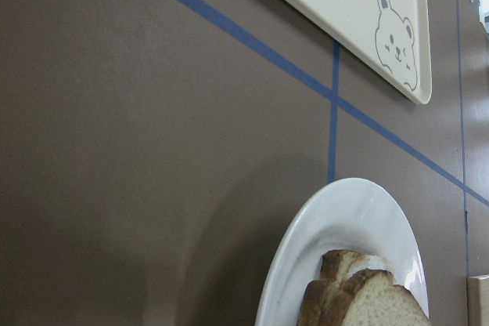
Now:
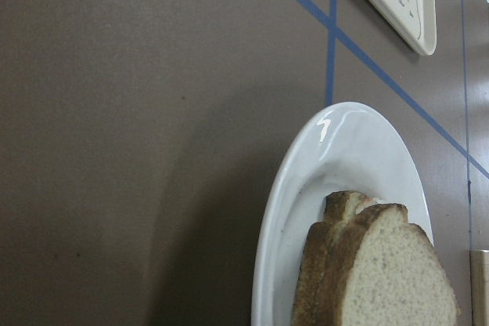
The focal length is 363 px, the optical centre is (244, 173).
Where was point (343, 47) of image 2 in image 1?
[344, 113]
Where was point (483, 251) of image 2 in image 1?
[479, 279]
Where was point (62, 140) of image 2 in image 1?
[121, 246]
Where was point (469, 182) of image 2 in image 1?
[465, 212]
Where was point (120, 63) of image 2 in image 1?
[162, 174]
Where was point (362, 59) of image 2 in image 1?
[362, 120]
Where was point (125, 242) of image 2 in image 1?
[167, 319]
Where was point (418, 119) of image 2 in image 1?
[415, 163]
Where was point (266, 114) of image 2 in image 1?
[277, 189]
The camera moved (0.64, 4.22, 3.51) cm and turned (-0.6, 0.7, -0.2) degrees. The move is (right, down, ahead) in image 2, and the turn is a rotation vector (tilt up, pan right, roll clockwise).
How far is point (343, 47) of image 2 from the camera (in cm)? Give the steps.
In image 1: (344, 113)
Lens distortion: small
With the camera's turn undone = (344, 113) rotated by (0.6, -0.7, 0.2) degrees = (340, 110)
Shift in y = 110 − 47 = 63 px
Pixels from centre = 110 − 173 = -63 px
Depth = (focal length × move down − pixels from centre × move ahead) ÷ shift = (363 × 4.22 − (-63) × 3.51) ÷ 63 = (1531.86 − (-221.13)) ÷ 63 = 1752.99 ÷ 63 = 27.8 cm
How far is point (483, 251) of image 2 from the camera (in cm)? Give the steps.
In image 1: (479, 279)
Lens distortion: small
With the camera's turn undone = (479, 279) rotated by (0.6, -0.7, 0.2) degrees = (472, 275)
Shift in y = 275 − 251 = 24 px
Pixels from centre = 275 − 173 = 102 px
Depth = (focal length × move down − pixels from centre × move ahead) ÷ shift = (363 × 4.22 − 102 × 3.51) ÷ 24 = (1531.86 − 358.02) ÷ 24 = 1173.84 ÷ 24 = 48.9 cm
